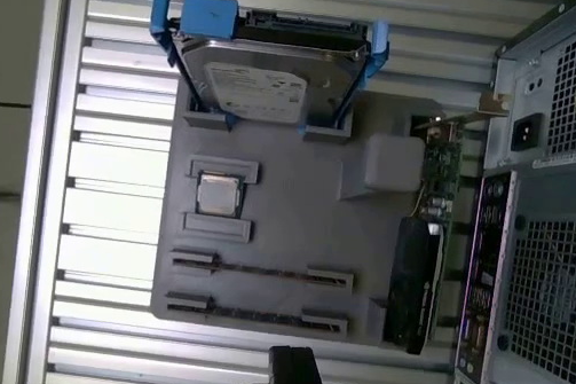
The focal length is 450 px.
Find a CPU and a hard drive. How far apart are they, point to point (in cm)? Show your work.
CPU: at (215, 195), depth: about 36.3 cm
Hard drive: at (265, 78), depth: about 26.5 cm
Difference in the image plane: about 7.3 cm
Depth difference = 36.3 - 26.5 = 9.8 cm
Straight-line distance = sqrt(difference in the image plane^2 + depth difference^2) = sqrt(7.3^2 + 9.8^2) = 12.2 cm
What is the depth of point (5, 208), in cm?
120.6
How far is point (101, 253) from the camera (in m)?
0.379
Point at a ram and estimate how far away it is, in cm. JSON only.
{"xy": [265, 272], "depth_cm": 36.9}
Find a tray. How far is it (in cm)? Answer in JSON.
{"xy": [373, 229], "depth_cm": 36.9}
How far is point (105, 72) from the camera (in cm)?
37.8
